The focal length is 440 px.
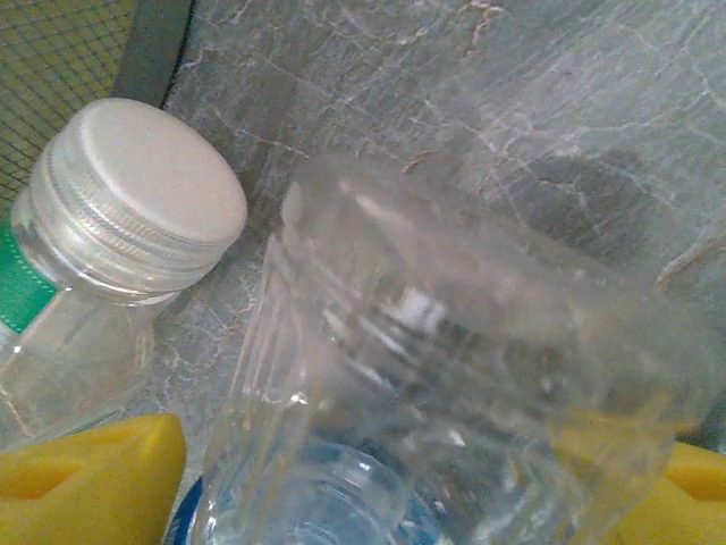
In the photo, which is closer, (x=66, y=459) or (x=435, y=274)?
(x=66, y=459)

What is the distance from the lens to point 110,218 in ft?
0.273

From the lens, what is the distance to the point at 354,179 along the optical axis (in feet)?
0.364

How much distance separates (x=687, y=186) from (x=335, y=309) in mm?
79

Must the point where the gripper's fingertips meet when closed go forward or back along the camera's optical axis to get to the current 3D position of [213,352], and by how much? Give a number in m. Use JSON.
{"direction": "forward", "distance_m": 0.043}

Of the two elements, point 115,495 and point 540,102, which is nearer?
point 115,495

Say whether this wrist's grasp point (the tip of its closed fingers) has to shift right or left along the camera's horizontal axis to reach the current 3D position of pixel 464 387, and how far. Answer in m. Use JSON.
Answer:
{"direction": "right", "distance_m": 0.021}

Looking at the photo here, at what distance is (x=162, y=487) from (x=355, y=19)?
111mm

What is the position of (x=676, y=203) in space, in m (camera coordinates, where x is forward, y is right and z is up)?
(0.086, 0.060, 0.013)

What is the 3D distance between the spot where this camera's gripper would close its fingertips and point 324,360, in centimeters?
2.5

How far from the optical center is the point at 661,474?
0.068m

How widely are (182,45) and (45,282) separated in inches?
3.01

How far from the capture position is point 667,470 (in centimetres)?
6.9

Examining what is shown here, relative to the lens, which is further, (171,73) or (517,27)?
(171,73)

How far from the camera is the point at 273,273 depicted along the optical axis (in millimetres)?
124

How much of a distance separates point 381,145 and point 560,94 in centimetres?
4.1

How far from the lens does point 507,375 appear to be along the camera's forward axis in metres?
0.096

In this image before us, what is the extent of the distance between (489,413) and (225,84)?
0.109 meters

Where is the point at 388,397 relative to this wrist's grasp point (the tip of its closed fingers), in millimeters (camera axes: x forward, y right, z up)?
(9, 4, 5)

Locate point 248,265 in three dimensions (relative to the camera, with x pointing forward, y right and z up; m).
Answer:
(0.127, -0.034, 0.001)

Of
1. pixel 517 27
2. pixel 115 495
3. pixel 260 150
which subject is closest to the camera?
pixel 115 495

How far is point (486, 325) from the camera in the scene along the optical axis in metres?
0.097

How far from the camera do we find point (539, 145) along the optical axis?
0.094 m

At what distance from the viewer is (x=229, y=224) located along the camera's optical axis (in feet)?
0.315

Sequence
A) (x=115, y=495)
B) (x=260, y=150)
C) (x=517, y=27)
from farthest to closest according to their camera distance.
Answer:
(x=260, y=150) → (x=517, y=27) → (x=115, y=495)

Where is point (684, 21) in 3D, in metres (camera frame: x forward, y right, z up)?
(0.082, 0.059, 0.046)

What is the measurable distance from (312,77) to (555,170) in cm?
6.3
